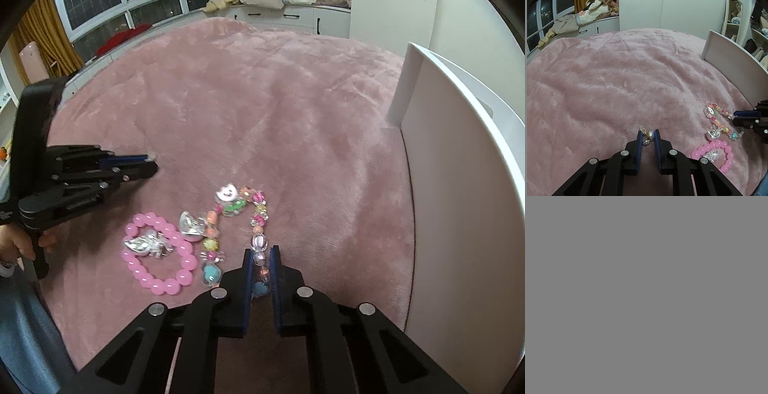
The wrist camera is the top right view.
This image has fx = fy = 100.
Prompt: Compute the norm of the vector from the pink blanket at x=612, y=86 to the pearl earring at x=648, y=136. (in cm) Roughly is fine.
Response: approximately 10 cm

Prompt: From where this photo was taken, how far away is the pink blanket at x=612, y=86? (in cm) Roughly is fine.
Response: approximately 16 cm

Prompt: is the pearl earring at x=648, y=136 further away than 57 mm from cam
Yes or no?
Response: yes

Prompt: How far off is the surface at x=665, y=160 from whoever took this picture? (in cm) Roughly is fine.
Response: approximately 7 cm

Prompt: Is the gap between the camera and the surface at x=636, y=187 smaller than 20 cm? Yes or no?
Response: yes

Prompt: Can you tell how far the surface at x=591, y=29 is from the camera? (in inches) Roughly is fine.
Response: approximately 37 in

